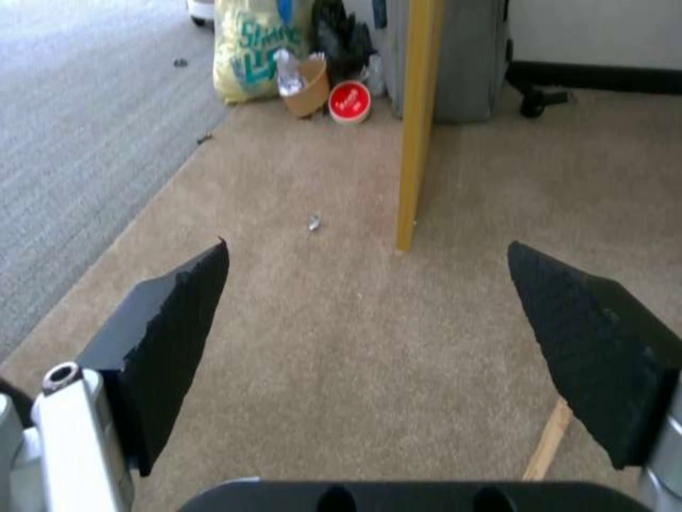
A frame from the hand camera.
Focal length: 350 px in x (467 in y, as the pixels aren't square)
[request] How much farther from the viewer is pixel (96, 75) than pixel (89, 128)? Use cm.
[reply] Estimated 25.6 cm.
